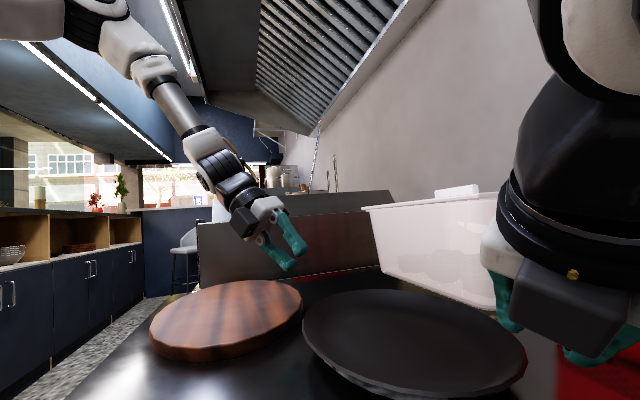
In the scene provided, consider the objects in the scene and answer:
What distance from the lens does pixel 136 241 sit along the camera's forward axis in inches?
138.45

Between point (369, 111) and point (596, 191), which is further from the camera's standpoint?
point (369, 111)

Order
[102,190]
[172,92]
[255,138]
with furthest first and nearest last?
[102,190]
[255,138]
[172,92]

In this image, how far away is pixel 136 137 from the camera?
2739 millimetres

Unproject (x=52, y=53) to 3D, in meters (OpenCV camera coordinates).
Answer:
(-1.443, -0.790, 1.384)

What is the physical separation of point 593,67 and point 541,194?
0.137ft

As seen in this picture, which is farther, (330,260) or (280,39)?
(280,39)

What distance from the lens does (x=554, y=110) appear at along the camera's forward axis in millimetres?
92

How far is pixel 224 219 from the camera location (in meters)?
0.609

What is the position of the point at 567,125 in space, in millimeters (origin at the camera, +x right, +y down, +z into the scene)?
(77, -23, 80)

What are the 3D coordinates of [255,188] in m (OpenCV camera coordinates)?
(-0.102, -0.018, 0.406)

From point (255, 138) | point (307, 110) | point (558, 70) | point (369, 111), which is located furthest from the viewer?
point (255, 138)

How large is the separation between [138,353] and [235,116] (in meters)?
4.173

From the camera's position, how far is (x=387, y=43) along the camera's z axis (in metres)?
0.951

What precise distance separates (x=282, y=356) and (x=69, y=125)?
10.236ft

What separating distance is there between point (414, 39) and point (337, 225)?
0.696 meters

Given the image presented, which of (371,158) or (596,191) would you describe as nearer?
(596,191)

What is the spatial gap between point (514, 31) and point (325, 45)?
82.0 cm

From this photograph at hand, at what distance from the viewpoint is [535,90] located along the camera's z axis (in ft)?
1.721

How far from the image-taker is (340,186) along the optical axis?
1.615 m

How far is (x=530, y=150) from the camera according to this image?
9.7 centimetres

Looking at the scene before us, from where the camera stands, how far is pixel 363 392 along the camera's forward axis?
0.208 metres

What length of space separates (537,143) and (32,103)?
9.532 feet
